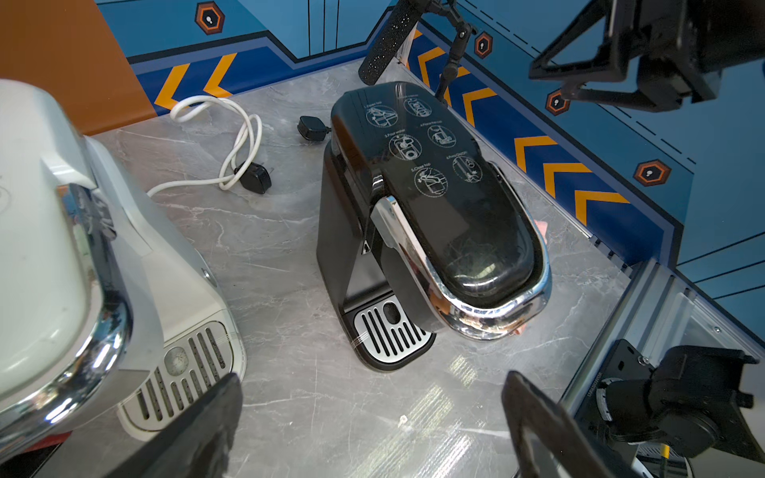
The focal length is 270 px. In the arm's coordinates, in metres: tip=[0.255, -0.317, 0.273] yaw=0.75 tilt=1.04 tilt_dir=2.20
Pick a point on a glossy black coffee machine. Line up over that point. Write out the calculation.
Glossy black coffee machine: at (431, 253)
Where the gripper would land: (329, 406)
Offset right in the image ≈ 0.039 m
Offset up in the image ≈ 0.066 m
Image right, in the arm's axes = (cos(yaw), sin(yaw)) = (cos(0.75), sin(0.75)) = (0.732, 0.682)
Image up, in the arm's axes = (-sin(yaw), cos(yaw)) = (-0.682, 0.732)
Move = offset right · image right + offset up · image up = 0.039 · (0.732, 0.682) + 0.066 · (-0.682, 0.732) = (-0.016, 0.075) m
New position = tip + move = (0.255, -0.317) + (-0.016, 0.075) = (0.239, -0.242) m
Length of the move = √((-0.016)² + 0.075²) = 0.077 m
Already lined up (within 0.02 m)? 0.077 ≥ 0.02, so no
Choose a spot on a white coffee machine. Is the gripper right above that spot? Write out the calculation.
White coffee machine: at (120, 332)
Where the gripper would land: (329, 406)
Offset right in the image ≈ -0.105 m
Offset up in the image ≈ 0.020 m
Image right, in the arm's axes = (cos(yaw), sin(yaw)) = (cos(0.75), sin(0.75)) = (0.732, 0.682)
Image up, in the arm's axes = (-sin(yaw), cos(yaw)) = (-0.682, 0.732)
Move = offset right · image right + offset up · image up = -0.105 · (0.732, 0.682) + 0.020 · (-0.682, 0.732) = (-0.090, -0.057) m
New position = tip + move = (0.255, -0.317) + (-0.090, -0.057) = (0.165, -0.374) m
Length of the move = √((-0.090)² + (-0.057)²) = 0.107 m
Lined up (within 0.02 m)? 0.107 ≥ 0.02, so no
